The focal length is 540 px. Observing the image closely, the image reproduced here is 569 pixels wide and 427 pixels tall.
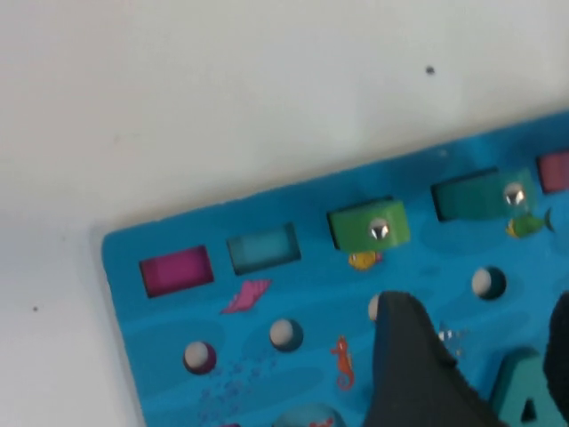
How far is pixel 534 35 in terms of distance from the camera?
215 mm

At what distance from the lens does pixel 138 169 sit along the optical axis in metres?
0.218

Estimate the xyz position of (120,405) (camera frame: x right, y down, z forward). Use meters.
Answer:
(-0.067, 0.076, 0.220)

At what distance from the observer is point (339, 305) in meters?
0.207

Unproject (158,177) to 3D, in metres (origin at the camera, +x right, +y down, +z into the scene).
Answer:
(-0.051, -0.017, 0.218)

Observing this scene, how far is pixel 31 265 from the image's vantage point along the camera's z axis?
8.64 inches

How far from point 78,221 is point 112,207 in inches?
0.59

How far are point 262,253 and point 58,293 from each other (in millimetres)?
86

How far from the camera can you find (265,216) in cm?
20.4

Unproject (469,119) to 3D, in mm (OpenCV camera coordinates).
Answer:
(72, -39, 213)

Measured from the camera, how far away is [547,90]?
0.213 metres

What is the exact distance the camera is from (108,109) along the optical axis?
0.714 ft

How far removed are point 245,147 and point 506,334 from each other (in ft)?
0.411

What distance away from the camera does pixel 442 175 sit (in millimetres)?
204

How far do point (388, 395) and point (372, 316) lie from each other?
0.454ft

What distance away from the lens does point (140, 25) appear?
0.216 meters

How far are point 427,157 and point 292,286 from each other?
2.77 inches

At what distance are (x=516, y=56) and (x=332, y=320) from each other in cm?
12.6
